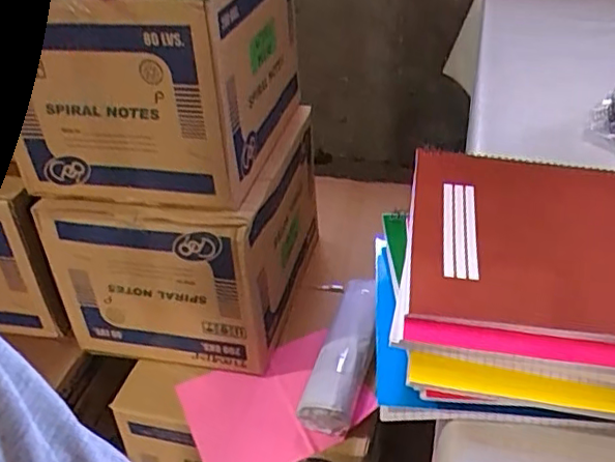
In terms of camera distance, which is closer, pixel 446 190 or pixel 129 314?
pixel 446 190

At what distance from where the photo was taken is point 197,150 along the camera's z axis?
2.705 ft

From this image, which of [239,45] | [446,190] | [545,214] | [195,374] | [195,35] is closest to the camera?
[446,190]

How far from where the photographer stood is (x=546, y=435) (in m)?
0.428

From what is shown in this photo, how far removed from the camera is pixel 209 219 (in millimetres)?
858

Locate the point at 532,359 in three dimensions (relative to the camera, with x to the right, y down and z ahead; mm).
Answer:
(154, 88, 427)

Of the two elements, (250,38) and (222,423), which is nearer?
(250,38)

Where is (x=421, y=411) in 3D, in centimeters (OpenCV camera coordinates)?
(8.0, 12.6, 43.4)

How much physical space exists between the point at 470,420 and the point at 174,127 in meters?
0.543

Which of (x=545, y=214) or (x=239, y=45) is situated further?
(x=239, y=45)

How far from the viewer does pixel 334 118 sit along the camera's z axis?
67.76 inches

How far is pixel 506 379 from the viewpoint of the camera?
426 mm

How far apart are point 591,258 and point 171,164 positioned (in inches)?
20.83

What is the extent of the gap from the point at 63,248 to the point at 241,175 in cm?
29.5

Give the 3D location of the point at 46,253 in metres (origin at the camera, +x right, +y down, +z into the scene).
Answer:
(-0.395, 0.034, 0.940)

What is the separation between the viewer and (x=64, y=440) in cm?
28.6

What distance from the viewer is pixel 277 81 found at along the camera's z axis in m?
0.961

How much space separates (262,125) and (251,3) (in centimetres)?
18.2

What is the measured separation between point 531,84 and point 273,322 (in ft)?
1.820

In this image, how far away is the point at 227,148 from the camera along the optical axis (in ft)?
2.750

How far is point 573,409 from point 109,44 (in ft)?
2.108

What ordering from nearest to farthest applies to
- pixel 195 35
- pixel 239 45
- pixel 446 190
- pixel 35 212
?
pixel 446 190 < pixel 195 35 < pixel 239 45 < pixel 35 212

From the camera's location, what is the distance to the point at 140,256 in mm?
906
